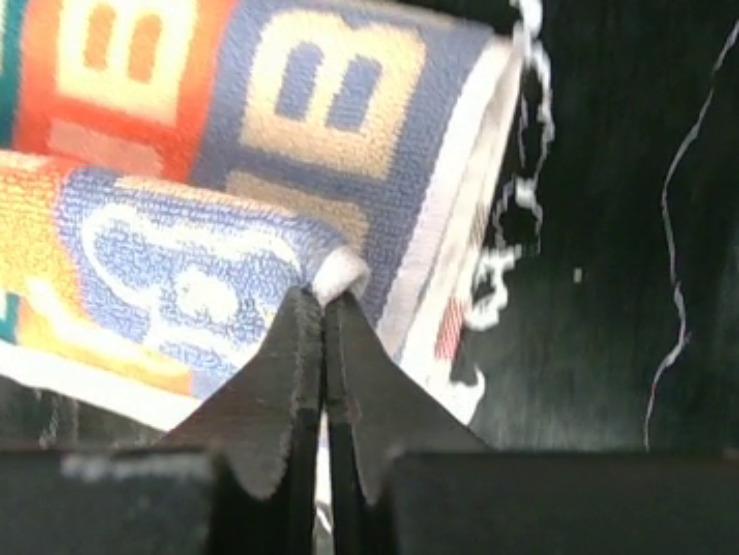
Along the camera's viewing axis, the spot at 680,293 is 198mm out.
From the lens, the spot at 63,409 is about 264mm away.
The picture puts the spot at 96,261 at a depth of 163mm.
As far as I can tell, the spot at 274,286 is 151mm from the camera.
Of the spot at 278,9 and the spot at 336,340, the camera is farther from the spot at 278,9.
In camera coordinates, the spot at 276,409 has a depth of 92mm.
